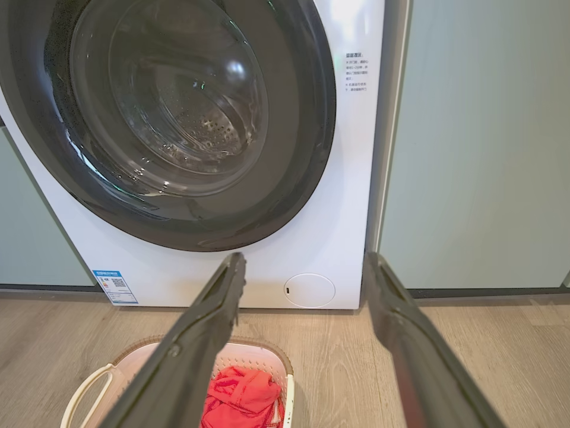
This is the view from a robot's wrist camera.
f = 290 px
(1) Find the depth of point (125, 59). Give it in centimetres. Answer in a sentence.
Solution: That's 43.6 cm.
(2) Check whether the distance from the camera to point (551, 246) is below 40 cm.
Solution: nope
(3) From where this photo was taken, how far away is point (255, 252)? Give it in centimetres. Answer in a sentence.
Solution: It's about 59.2 cm away.
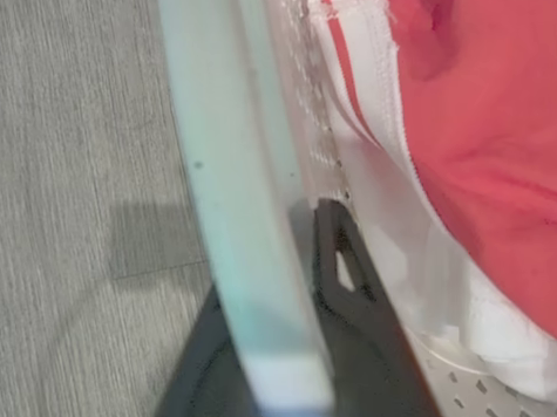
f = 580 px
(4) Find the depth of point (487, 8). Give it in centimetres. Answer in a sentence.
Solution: That's 15.8 cm.
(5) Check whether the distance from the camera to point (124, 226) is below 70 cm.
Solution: yep
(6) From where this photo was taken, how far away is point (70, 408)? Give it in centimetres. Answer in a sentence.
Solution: It's about 33.5 cm away.
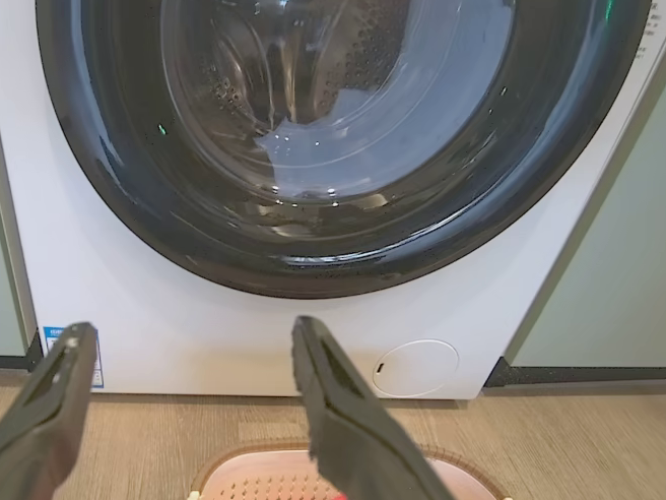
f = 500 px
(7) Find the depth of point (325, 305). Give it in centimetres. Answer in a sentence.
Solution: That's 60.2 cm.
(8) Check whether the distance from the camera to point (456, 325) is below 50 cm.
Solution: nope
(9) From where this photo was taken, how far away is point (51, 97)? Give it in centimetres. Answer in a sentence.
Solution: It's about 37.7 cm away.
